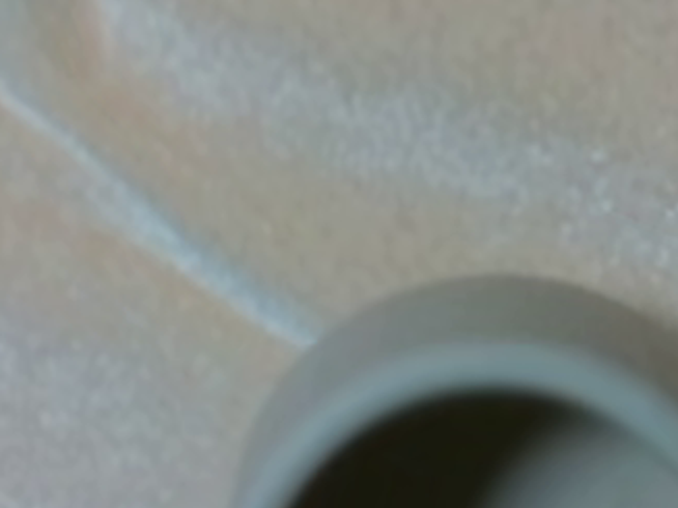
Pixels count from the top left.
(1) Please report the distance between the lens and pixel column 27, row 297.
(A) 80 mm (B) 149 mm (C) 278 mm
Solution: (B) 149 mm
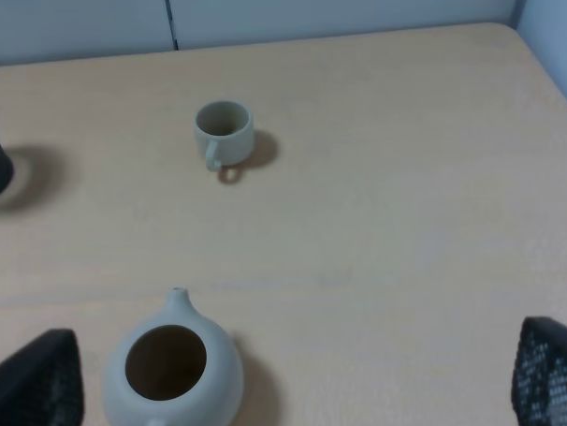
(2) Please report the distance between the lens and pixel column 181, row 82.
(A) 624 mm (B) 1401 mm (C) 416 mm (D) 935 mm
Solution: (A) 624 mm
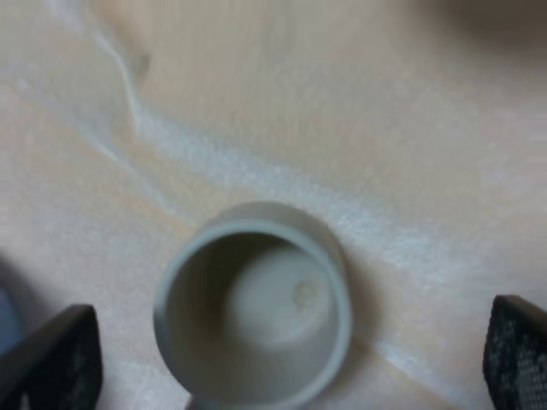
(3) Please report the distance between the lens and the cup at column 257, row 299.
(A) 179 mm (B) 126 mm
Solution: (A) 179 mm
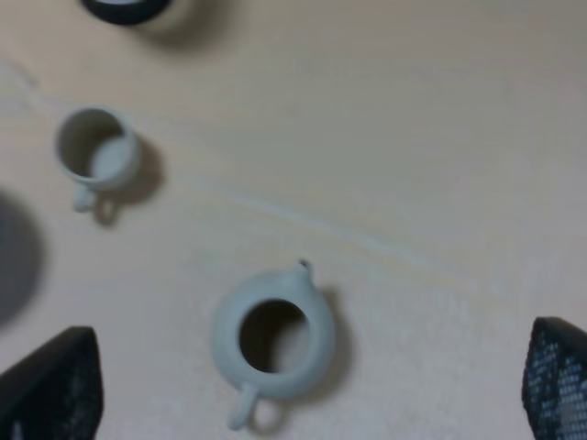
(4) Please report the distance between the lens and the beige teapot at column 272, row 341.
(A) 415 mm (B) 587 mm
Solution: (A) 415 mm
